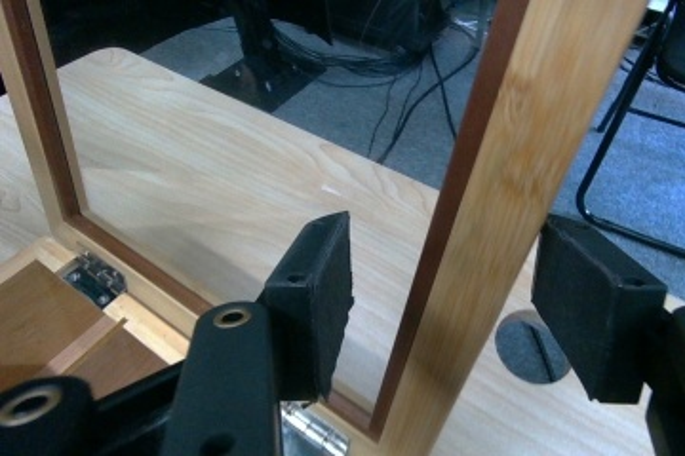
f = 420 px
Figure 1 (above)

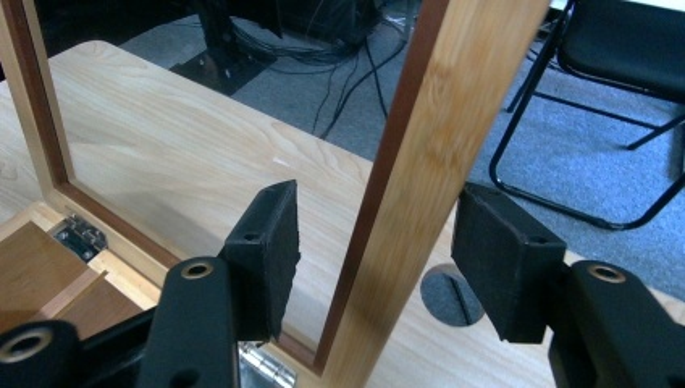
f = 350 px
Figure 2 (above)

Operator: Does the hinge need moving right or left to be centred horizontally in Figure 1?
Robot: right
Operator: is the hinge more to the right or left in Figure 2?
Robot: left
